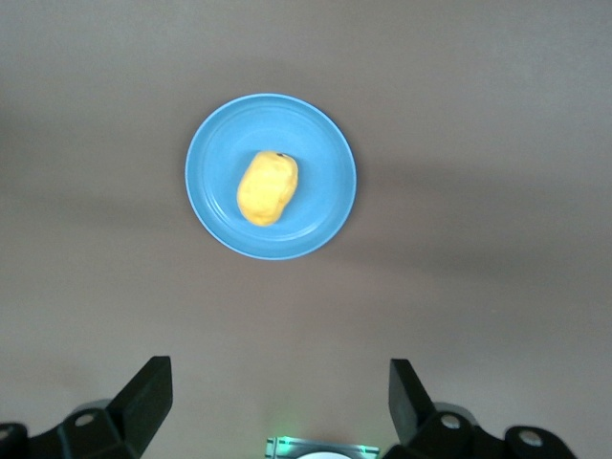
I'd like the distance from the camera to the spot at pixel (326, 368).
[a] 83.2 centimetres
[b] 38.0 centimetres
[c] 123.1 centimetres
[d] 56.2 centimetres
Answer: [d]
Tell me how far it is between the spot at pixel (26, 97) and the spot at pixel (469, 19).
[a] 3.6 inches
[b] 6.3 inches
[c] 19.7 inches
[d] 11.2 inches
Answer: [c]
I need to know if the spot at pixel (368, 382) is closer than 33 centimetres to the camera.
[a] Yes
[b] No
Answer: [b]
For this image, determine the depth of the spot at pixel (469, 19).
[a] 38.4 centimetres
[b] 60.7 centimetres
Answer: [a]
